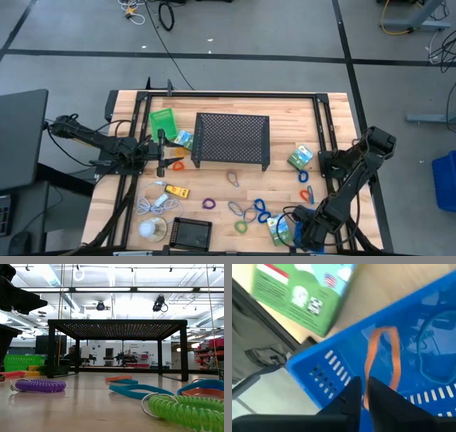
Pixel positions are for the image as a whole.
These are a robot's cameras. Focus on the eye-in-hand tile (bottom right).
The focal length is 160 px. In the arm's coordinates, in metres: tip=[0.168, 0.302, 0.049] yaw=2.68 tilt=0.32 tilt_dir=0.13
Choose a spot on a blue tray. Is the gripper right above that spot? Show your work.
Blue tray: pixel (452, 349)
Going straight down, the gripper lands at: (379, 343)
Gap right in the image: about 0.066 m
Gap up in the image: about 0.003 m
Image right, in the arm's axes = (cos(yaw), sin(yaw)) = (cos(2.68), sin(2.68)) = (-0.895, 0.445)
Image up, in the arm's axes = (-sin(yaw), cos(yaw)) = (-0.445, -0.895)
Move = gap right * image right + gap up * image up = 0.066 * (-0.895, 0.445) + 0.003 * (-0.445, -0.895) = (-0.060, 0.027) m
Goal = tip + move = (0.168, 0.302) + (-0.060, 0.027) = (0.108, 0.329) m
Length of the move = sqrt((-0.060)^2 + 0.027^2) = 0.066 m
Lined up (within 0.02 m)? 0.066 >= 0.02, so no
